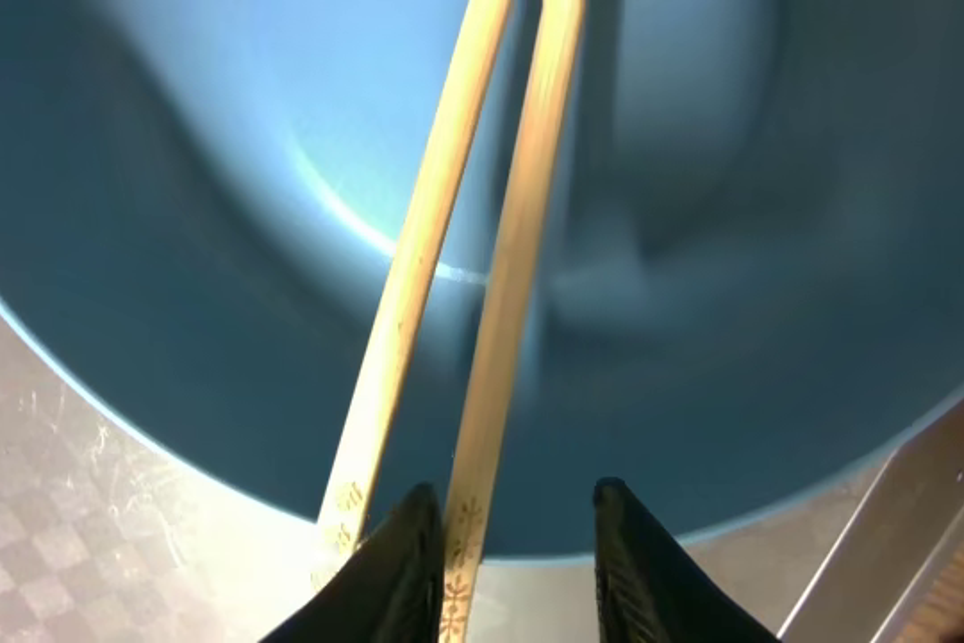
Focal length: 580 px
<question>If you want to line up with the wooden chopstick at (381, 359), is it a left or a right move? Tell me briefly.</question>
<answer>Left for the wooden chopstick at (381, 359).</answer>
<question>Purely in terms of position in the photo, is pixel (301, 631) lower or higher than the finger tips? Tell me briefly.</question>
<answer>Pixel (301, 631) is lower in the photo.</answer>
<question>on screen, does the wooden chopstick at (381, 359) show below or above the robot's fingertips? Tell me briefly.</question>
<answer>The wooden chopstick at (381, 359) appears above the robot's fingertips in the picture.</answer>
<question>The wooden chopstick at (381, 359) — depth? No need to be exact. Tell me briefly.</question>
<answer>I'd say 93 millimetres.</answer>
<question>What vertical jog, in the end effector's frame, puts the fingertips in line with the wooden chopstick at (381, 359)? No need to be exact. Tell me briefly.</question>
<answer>A correction of 26 millimetres up.</answer>
